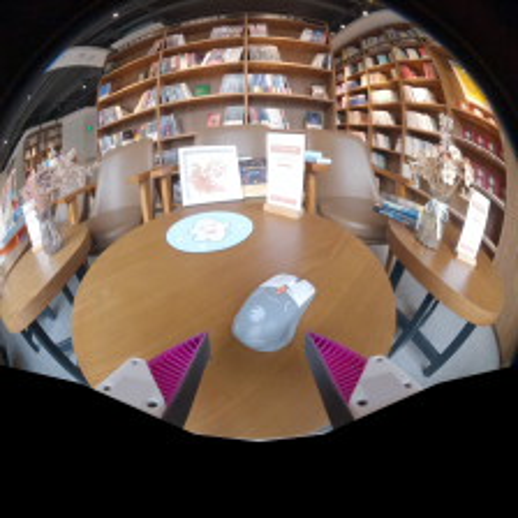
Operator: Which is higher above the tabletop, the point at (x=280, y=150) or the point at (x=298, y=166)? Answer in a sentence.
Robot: It's the point at (x=280, y=150).
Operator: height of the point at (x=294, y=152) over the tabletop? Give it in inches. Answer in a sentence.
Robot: It's 6.5 inches up.
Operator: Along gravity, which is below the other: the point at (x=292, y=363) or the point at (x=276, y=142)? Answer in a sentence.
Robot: It's the point at (x=292, y=363).
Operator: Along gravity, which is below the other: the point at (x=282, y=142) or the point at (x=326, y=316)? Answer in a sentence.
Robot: It's the point at (x=326, y=316).
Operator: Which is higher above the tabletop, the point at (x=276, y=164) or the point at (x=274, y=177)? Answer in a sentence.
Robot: It's the point at (x=276, y=164).
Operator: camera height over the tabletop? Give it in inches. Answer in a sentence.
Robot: It's 7.9 inches up.
